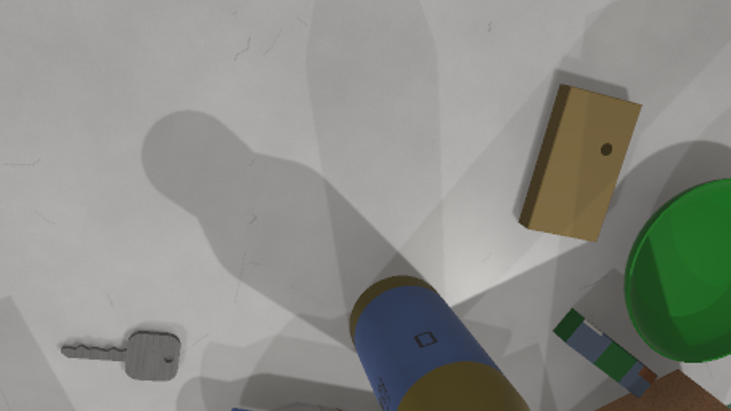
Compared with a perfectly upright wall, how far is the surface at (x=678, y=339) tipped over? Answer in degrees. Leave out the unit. 37
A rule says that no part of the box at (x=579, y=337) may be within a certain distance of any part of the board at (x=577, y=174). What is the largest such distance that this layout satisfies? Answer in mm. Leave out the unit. 40
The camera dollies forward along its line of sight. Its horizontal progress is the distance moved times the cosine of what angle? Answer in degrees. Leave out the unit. 72
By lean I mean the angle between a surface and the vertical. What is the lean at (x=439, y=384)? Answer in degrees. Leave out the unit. 1
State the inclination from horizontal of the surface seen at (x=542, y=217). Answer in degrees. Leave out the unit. 1
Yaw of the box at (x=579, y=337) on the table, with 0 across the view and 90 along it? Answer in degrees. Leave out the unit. 39
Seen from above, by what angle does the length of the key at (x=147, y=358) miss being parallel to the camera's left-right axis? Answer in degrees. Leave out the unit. 11
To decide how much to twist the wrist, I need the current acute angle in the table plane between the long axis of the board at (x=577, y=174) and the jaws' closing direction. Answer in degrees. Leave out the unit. 76
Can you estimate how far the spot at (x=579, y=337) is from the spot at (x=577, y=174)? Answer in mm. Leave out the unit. 87
